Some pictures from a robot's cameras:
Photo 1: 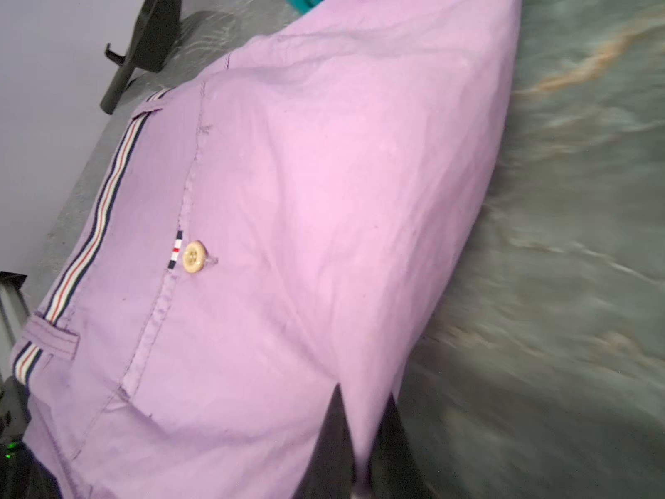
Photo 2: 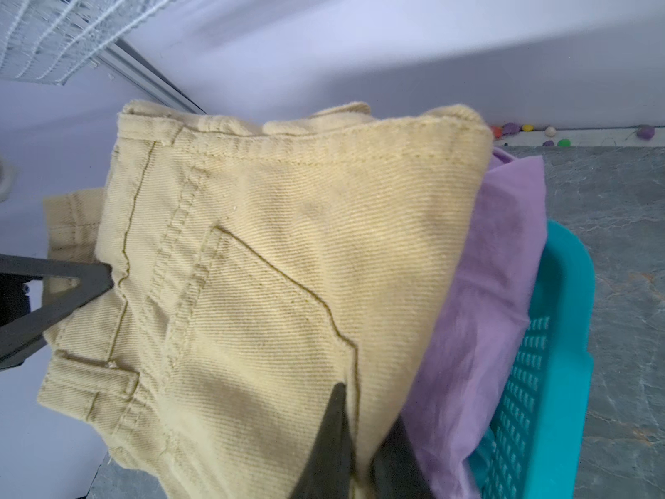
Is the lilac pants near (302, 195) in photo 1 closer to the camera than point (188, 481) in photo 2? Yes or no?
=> Yes.
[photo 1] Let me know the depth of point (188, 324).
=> 13.5 centimetres.
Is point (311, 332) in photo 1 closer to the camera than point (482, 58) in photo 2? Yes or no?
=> Yes.
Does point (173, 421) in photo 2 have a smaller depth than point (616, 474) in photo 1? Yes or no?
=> No.
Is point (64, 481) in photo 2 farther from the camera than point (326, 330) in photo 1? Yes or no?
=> Yes.
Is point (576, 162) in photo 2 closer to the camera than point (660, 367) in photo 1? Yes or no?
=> No.
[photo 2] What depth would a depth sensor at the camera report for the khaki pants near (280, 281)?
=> 12.2 centimetres.
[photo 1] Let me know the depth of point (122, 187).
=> 21.2 centimetres.
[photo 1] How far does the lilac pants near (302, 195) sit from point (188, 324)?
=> 8.1 centimetres.
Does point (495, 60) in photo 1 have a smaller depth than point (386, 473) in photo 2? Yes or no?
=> No.
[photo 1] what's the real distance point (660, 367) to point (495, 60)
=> 9.7 centimetres.
